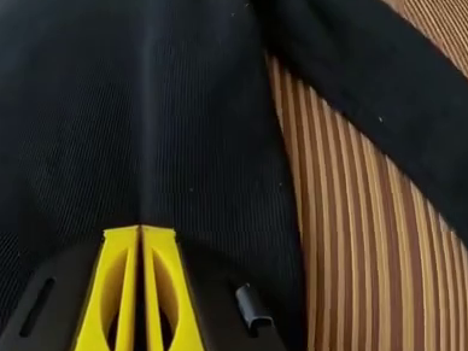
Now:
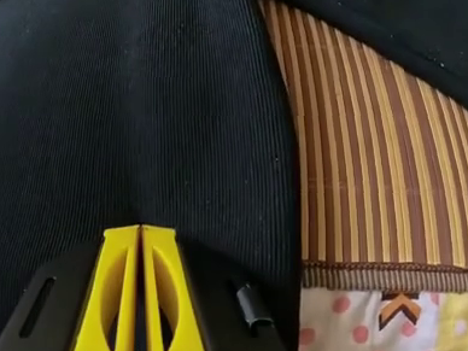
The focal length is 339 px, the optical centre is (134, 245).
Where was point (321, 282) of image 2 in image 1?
out of view
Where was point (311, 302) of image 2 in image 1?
out of view
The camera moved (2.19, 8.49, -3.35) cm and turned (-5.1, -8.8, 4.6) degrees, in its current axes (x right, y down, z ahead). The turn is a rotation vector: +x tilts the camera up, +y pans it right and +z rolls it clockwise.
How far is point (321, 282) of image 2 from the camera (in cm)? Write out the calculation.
In image 1: out of view, so can't triangulate
Estimated depth ≈ 15.3 cm
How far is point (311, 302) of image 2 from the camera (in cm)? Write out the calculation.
In image 1: out of view, so can't triangulate
Estimated depth ≈ 15.3 cm
